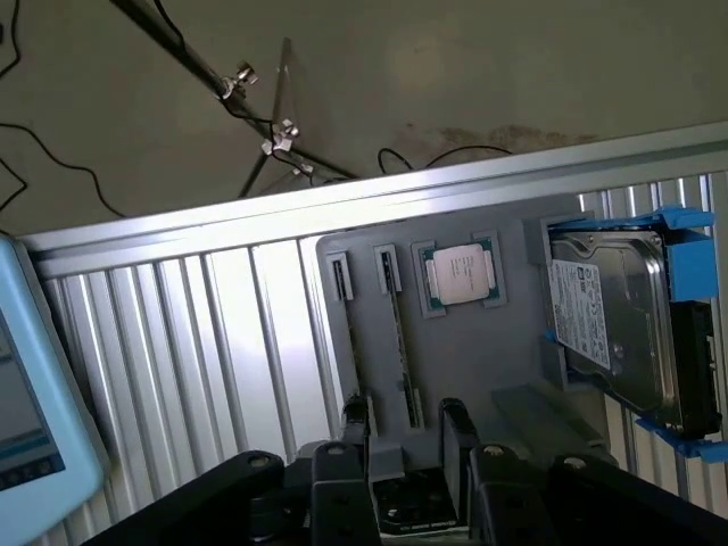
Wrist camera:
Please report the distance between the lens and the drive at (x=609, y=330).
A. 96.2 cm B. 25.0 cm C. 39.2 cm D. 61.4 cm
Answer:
B
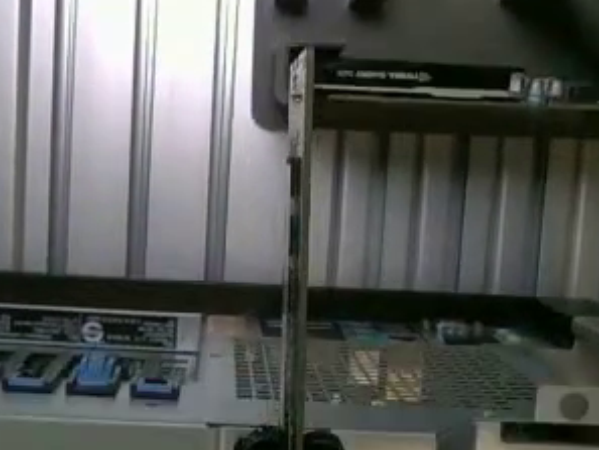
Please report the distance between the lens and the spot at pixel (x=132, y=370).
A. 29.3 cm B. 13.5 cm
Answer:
A
